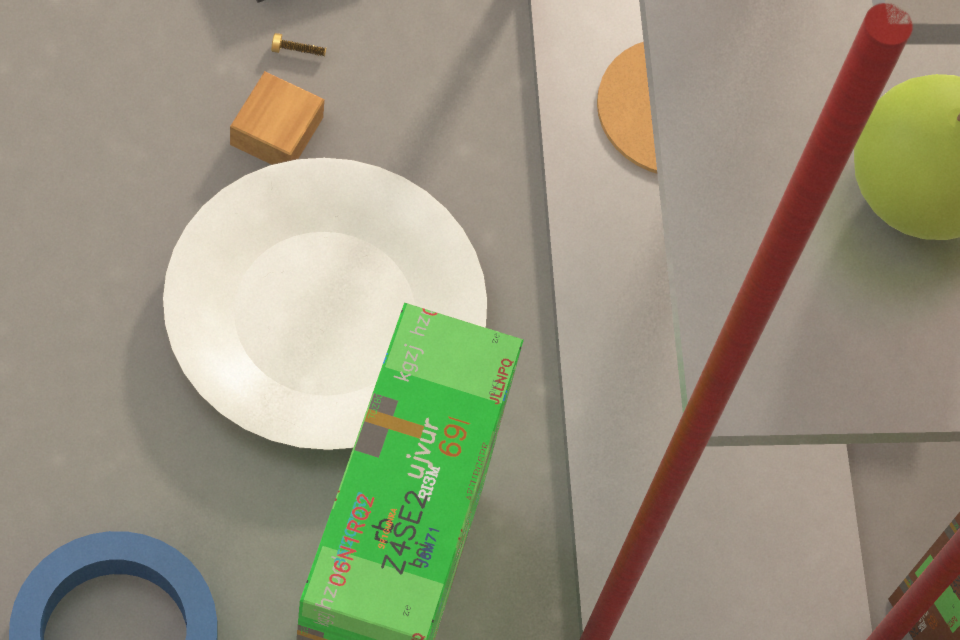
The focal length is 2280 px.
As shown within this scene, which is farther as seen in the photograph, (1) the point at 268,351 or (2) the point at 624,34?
(2) the point at 624,34

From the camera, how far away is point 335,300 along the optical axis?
1309 mm

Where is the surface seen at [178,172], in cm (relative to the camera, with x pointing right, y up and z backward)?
(-17.7, 8.6, -133.9)

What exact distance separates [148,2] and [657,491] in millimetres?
556

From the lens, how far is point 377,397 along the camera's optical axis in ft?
3.498

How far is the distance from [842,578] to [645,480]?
12.1cm

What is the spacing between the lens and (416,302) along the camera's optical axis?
1.313 metres

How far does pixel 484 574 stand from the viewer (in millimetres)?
1252

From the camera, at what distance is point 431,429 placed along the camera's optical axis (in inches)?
41.81

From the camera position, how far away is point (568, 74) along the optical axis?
1.381m

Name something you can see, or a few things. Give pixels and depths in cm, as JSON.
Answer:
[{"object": "plate", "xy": [310, 292], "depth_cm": 131.0}, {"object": "block", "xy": [276, 120], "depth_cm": 133.3}]

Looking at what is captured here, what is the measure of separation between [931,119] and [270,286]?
48.1 cm

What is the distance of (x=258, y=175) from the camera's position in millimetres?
1319

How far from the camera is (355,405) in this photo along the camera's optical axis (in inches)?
50.30

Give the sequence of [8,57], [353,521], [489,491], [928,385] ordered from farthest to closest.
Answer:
1. [8,57]
2. [489,491]
3. [353,521]
4. [928,385]

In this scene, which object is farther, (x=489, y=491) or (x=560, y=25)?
(x=560, y=25)

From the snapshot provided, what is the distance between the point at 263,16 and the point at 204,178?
11.8 cm

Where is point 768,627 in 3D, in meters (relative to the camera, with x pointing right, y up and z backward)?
(0.157, -0.167, -1.243)
